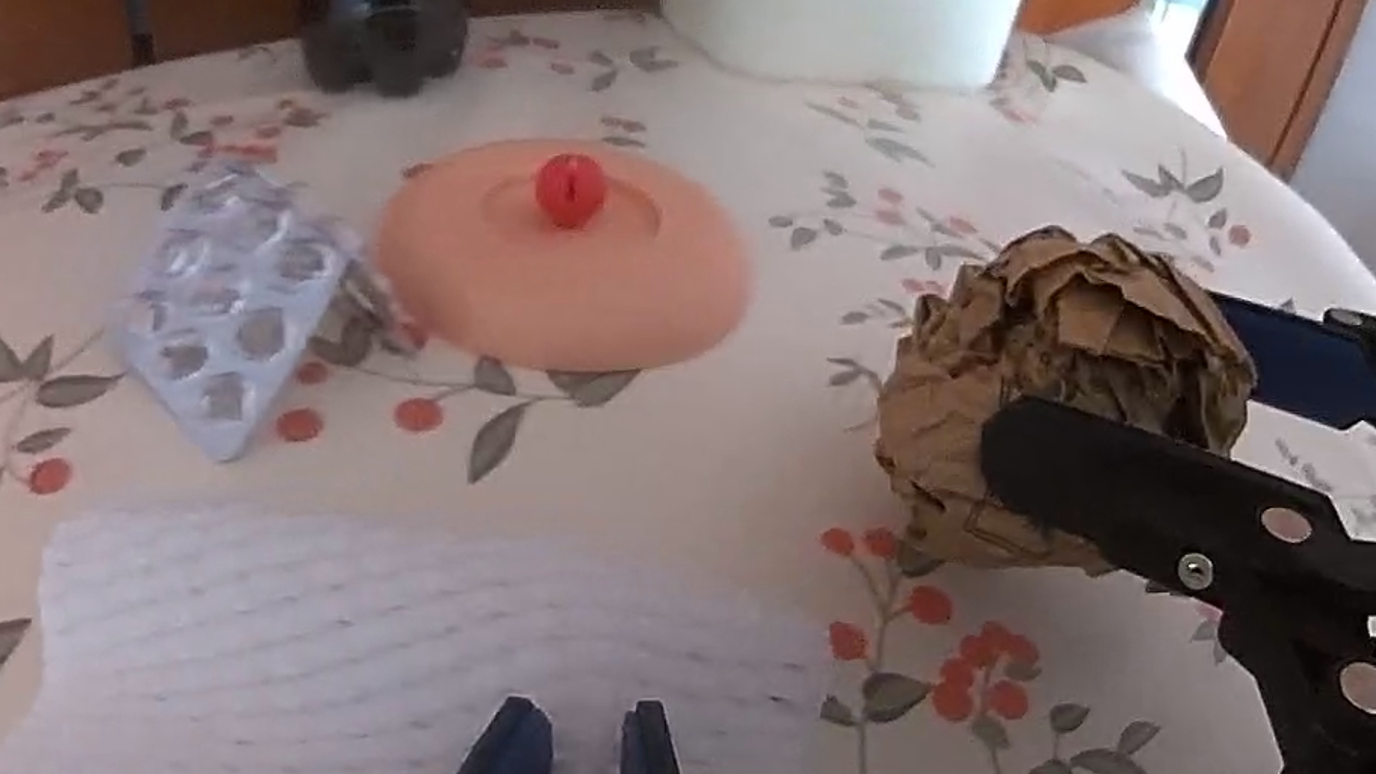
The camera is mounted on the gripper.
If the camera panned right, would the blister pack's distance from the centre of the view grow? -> yes
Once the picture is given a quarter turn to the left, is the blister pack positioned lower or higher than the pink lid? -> lower
